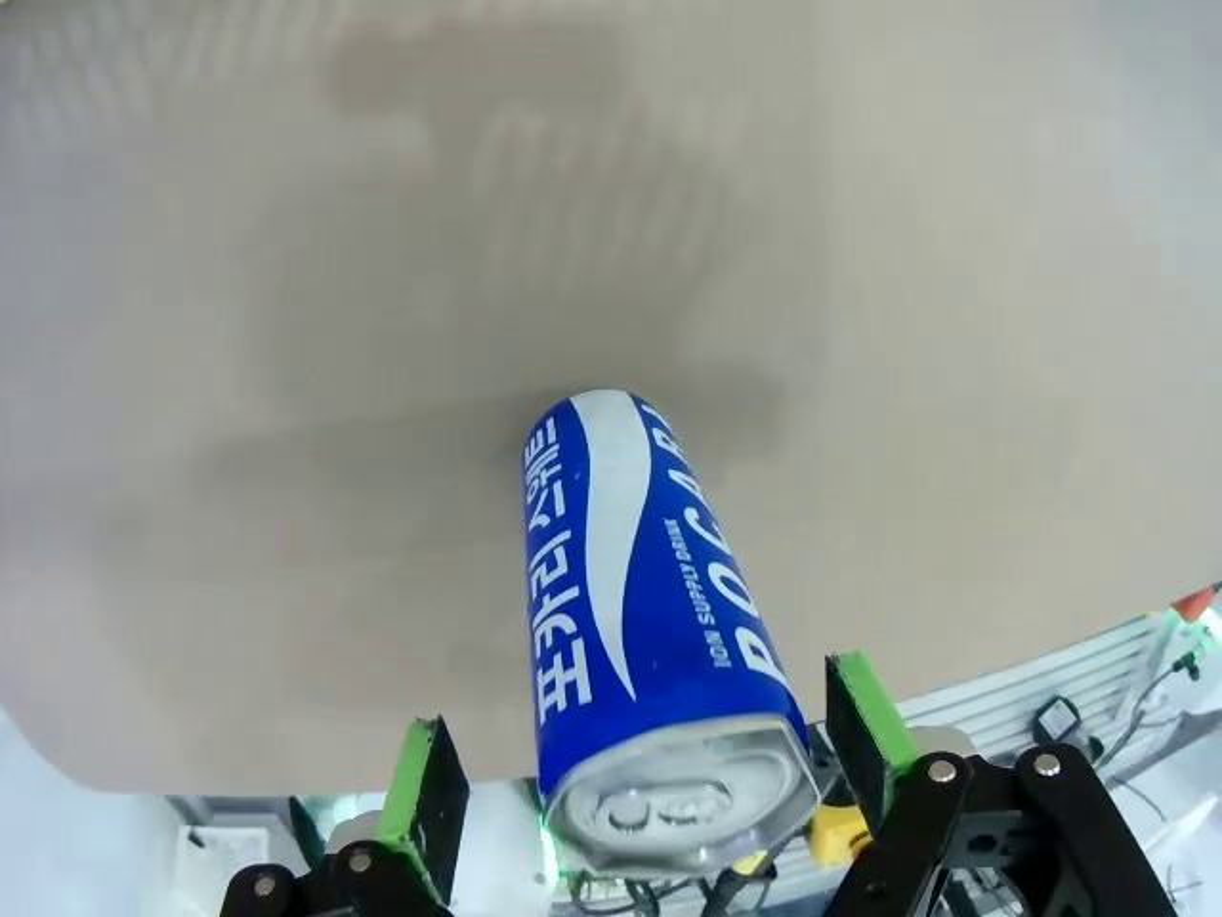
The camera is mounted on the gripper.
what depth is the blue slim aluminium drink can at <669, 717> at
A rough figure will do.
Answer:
4 in
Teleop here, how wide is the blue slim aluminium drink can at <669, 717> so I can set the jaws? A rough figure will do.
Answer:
2 in
